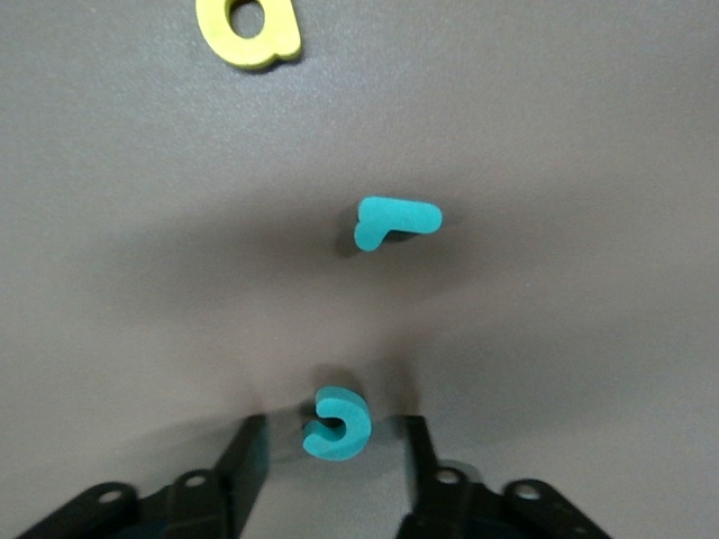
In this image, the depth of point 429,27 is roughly 4.9 in.
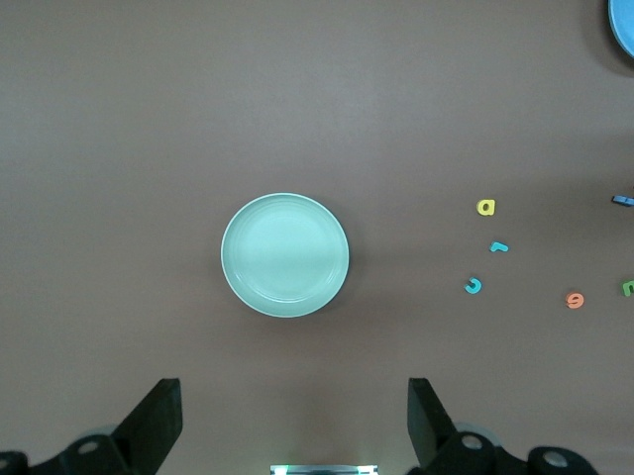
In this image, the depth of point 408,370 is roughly 25.6 in.
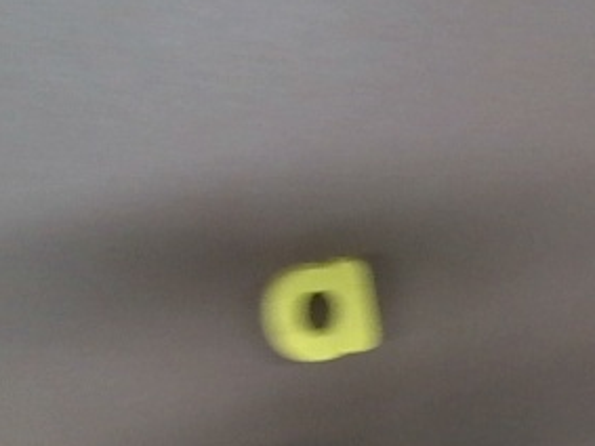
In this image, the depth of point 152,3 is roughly 7.8 in.
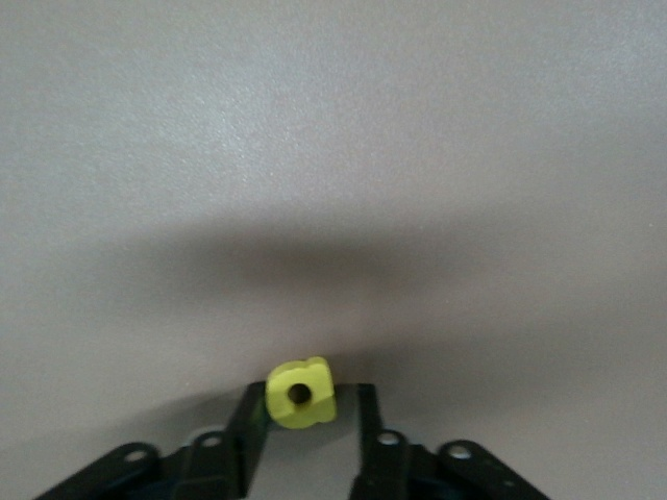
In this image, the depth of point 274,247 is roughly 5.8 in.
